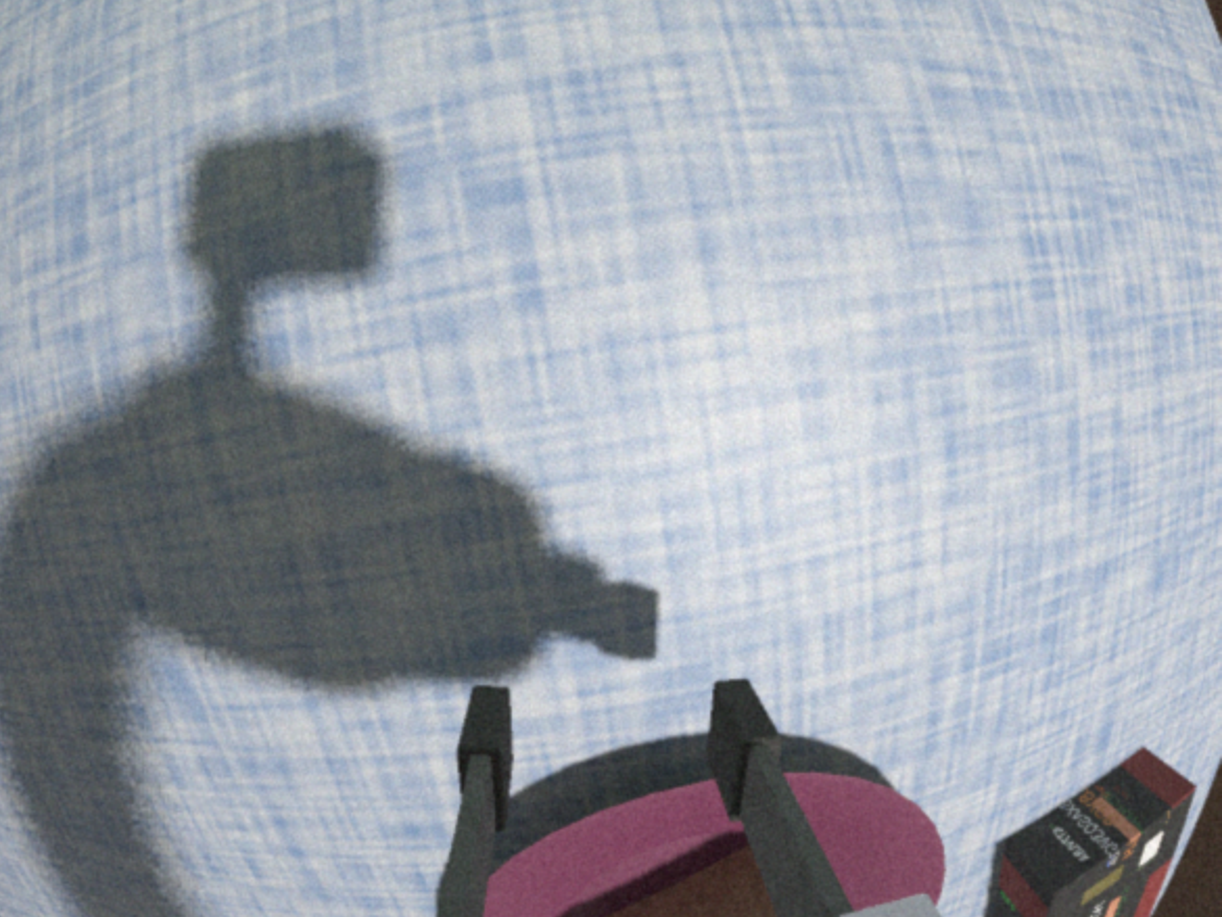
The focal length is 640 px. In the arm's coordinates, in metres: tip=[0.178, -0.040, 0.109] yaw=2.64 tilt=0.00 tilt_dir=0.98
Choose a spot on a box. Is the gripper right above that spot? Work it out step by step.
Box: pixel (1095, 857)
Going straight down, the gripper lands at: (600, 641)
Gap right in the picture ≈ 0.208 m
Gap up in the picture ≈ -0.111 m
Picture right, in the arm's axes = (cos(yaw), sin(yaw)) = (cos(2.64), sin(2.64)) = (-0.877, 0.481)
Picture up, in the arm's axes = (-sin(yaw), cos(yaw)) = (-0.481, -0.877)
Move = gap right * picture right + gap up * picture up = 0.208 * (-0.877, 0.481) + (-0.111) * (-0.481, -0.877) = (-0.129, 0.197) m
Goal = tip + move = (0.178, -0.040) + (-0.129, 0.197) = (0.049, 0.157) m
Distance to move = sqrt((-0.129)^2 + 0.197^2) = 0.235 m
Lined up (within 0.02 m)? 0.235 >= 0.02, so no
